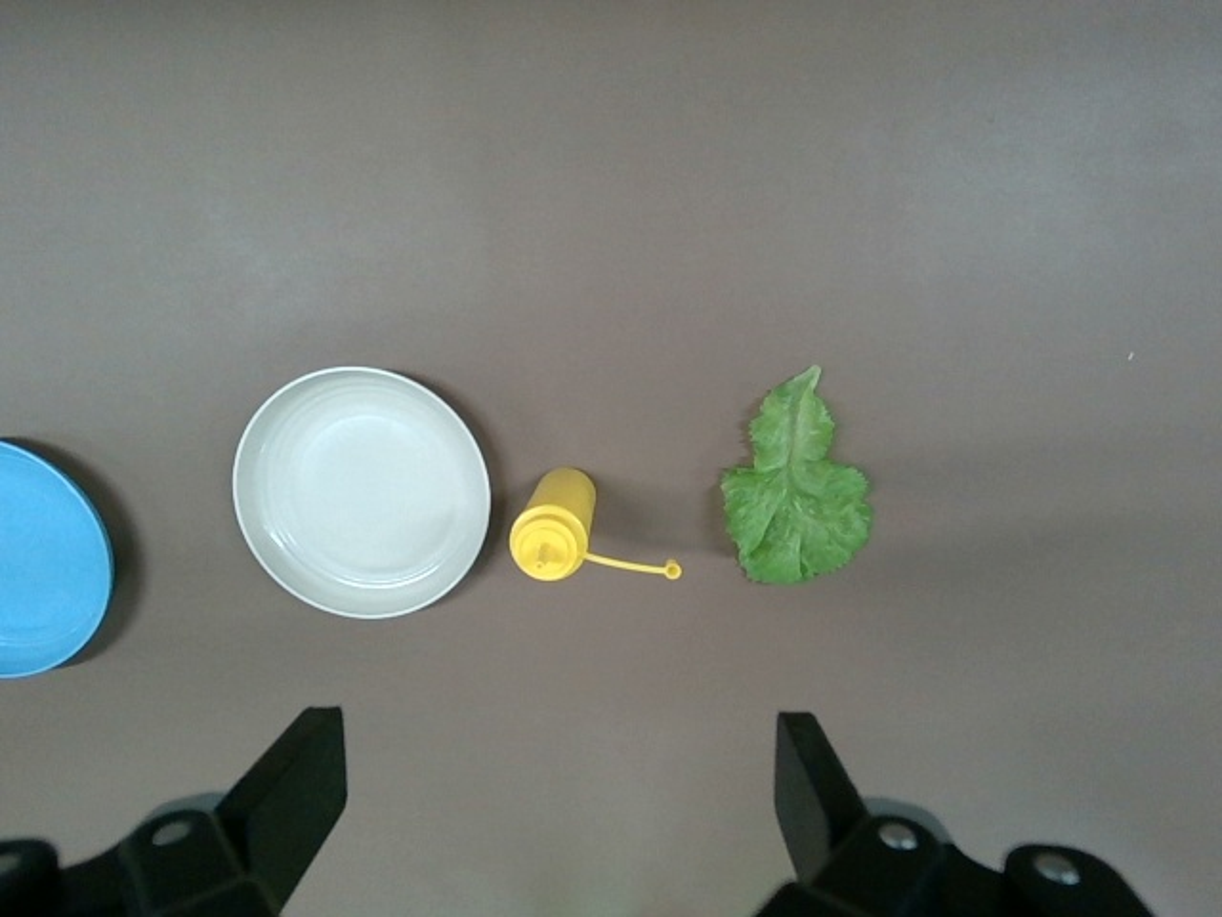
Query: If a marble started at the cream plate at 363,497 and rolled straight toward the left edge of the photo, would it cross the photo's centre line?
Result: no
Query: If the frame were rotated by one half-turn, where would the yellow squeeze bottle at 548,539 sit relative to the lettuce leaf, left or right?
Result: right
Query: A person stands across from the camera looking straight at it. To that person, is the lettuce leaf on the left or right side of the yellow squeeze bottle at 548,539?
Result: left
Query: If the camera were level and pointing due south, would the blue plate at 58,568 be toward the east or west?
Result: east
